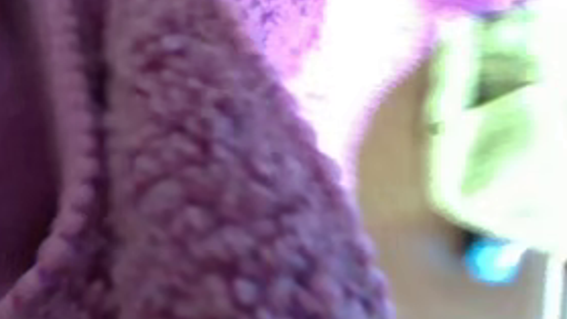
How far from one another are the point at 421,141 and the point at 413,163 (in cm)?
2.2

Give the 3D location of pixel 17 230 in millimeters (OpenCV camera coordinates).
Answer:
(-34, 9, 81)

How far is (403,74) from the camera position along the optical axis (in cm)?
38.7

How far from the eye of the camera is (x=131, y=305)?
6.6cm

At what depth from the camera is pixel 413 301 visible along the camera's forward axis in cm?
43.6

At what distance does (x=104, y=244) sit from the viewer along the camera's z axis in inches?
2.67

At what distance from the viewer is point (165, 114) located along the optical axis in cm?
7.0

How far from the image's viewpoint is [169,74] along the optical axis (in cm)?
7.2

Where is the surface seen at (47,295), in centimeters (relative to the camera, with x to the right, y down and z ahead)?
(-2.4, 1.4, 6.7)

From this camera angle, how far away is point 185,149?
69mm

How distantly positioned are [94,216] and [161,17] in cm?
2.4

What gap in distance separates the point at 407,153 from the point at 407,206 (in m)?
0.03

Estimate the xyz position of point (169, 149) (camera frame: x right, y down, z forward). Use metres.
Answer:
(-0.012, -0.001, 0.068)

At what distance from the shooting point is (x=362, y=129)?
333 millimetres

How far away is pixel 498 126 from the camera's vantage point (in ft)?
1.48
